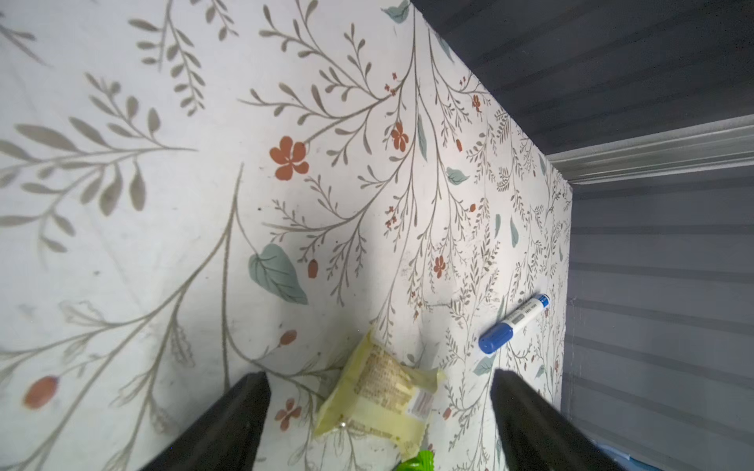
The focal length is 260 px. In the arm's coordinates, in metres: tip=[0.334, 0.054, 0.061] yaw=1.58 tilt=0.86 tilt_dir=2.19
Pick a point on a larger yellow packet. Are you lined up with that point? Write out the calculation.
Larger yellow packet: pixel (378, 403)
Spot straight below the gripper: (311, 344)
Offset right in the image ≈ 0.026 m
Offset up in the image ≈ -0.028 m
Image right, in the arm's axes = (cos(yaw), sin(yaw)) = (cos(1.58), sin(1.58)) = (-0.009, 1.000)
Image up, in the arm's axes = (-sin(yaw), cos(yaw)) = (-1.000, -0.009)
Move = offset right × image right + offset up × image up = 0.026 × (-0.009, 1.000) + (-0.028) × (-1.000, -0.009) = (0.028, 0.026) m
New position = tip + move = (0.334, 0.054) + (0.028, 0.026) = (0.362, 0.080) m
Length of the move = √(0.028² + 0.026²) = 0.038 m
Lined up (within 0.02 m)? 0.038 ≥ 0.02, so no
